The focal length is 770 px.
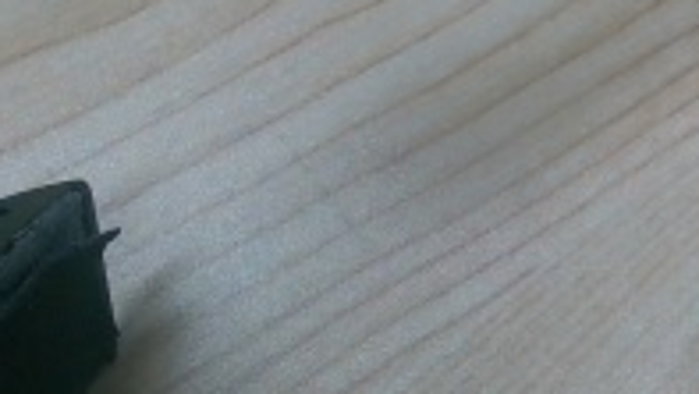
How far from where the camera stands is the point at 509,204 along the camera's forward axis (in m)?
0.12

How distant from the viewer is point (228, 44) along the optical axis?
0.431ft

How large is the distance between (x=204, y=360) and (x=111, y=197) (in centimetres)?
3.1

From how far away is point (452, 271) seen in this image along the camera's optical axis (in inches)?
4.56

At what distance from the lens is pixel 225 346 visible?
11.5 centimetres

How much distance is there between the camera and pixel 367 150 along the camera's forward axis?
122 mm

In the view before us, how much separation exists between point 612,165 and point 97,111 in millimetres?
83

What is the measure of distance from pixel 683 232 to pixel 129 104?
0.298ft

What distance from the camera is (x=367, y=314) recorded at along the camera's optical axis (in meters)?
0.12

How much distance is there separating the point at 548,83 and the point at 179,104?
2.37 inches

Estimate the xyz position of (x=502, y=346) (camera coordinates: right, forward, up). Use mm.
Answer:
(23, 112, -22)

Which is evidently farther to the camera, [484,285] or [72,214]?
[484,285]

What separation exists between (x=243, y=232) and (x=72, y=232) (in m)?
0.04

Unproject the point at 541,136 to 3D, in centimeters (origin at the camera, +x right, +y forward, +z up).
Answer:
(3.0, 12.0, 0.9)

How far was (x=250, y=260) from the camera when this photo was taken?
0.12 metres

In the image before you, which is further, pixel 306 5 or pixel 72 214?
pixel 306 5

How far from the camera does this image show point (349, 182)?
0.12m

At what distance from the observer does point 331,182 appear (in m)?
0.12

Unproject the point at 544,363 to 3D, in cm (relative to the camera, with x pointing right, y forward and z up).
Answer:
(2.9, 11.0, -2.4)

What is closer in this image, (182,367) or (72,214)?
(72,214)

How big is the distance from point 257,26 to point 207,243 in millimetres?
38
